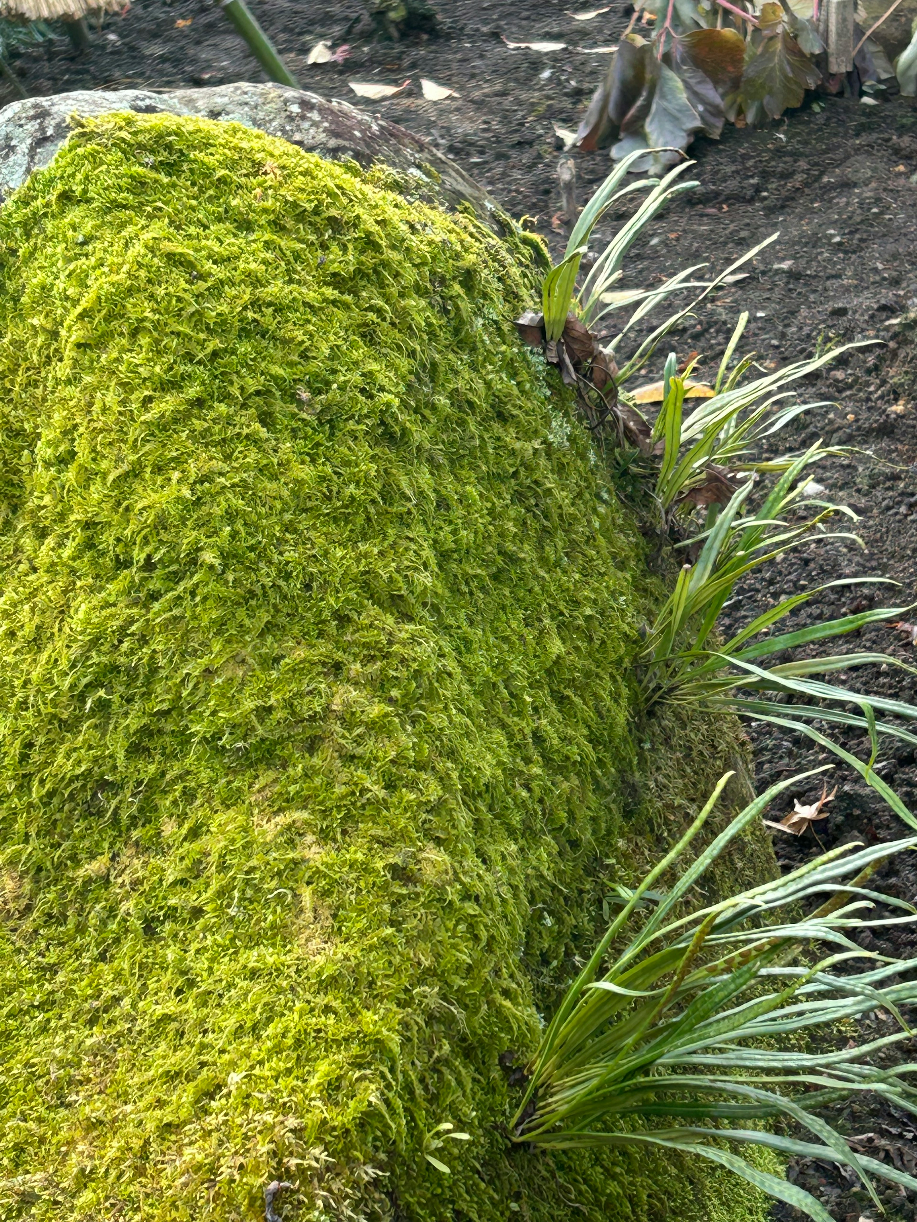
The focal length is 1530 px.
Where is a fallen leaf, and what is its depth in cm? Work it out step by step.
Pixel: (658, 387)
Edge pixels: (631, 396), (713, 389)
Size in pixels = sqrt((713 - 631)^2 + (396 - 389)^2) = 82 px
Real size ≈ 6.6 cm
Depth = focal length * real size / size in pixels = 1530 * 6.6 / 82 = 123.1 cm
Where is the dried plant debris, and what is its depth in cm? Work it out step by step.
Pixel: (805, 814)
Edge pixels: (768, 826), (836, 792)
Size in pixels = sqrt((836 - 768)^2 + (826 - 792)^2) = 76 px
Real size ≈ 4.9 cm
Depth = focal length * real size / size in pixels = 1530 * 4.9 / 76 = 98.6 cm
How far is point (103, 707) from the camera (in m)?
0.695
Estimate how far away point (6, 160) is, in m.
0.761
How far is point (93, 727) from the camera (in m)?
0.694
